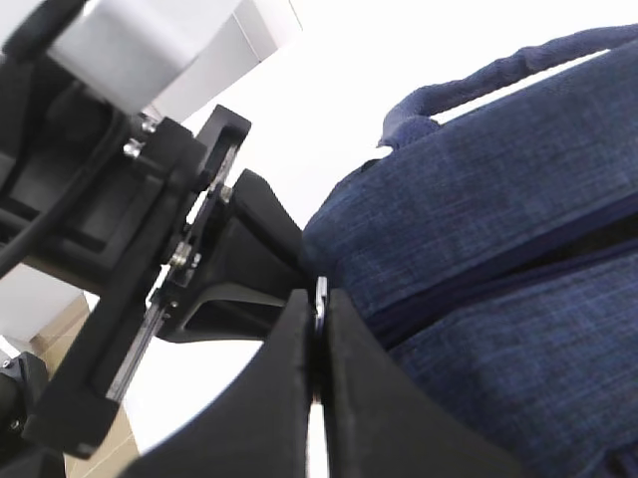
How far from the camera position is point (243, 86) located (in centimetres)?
68.9

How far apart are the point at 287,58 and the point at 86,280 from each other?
585mm

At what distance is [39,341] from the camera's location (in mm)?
1605

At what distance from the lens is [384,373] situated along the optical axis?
3.20 inches

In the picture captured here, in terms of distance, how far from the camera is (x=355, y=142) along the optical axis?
514 millimetres

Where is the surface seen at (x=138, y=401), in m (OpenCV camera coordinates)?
(-0.157, 0.156, 0.423)

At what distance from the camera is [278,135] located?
0.580 m

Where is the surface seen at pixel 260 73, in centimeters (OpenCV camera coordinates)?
(-8.5, -20.9, 69.1)

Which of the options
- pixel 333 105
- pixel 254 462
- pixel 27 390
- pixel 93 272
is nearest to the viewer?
pixel 254 462

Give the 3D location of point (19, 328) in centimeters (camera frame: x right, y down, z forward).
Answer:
(-94.6, 33.6, 154.7)

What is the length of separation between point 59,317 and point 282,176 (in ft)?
4.568

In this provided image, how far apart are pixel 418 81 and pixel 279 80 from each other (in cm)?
20.6

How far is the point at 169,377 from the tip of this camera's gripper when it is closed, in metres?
0.349

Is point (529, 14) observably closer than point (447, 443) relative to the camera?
No

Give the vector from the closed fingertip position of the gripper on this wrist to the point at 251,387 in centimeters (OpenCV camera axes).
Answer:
(-1.0, 0.1, -4.4)

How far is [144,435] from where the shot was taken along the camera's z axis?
40.0 cm

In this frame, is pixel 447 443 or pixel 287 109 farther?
pixel 287 109

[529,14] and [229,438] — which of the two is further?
[529,14]

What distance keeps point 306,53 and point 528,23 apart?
0.933 ft

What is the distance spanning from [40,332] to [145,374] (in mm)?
1390

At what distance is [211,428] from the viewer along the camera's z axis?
0.066m

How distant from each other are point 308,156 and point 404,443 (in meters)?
0.481

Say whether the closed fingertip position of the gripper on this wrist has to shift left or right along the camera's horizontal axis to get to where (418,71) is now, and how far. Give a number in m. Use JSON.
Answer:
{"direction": "right", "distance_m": 0.109}

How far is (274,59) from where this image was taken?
70.0 centimetres

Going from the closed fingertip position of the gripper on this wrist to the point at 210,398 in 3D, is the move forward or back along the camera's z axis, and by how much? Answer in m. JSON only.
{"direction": "forward", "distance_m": 0.275}

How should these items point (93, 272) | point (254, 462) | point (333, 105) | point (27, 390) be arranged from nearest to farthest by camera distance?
point (254, 462), point (93, 272), point (27, 390), point (333, 105)

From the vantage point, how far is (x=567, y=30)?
1.601 feet
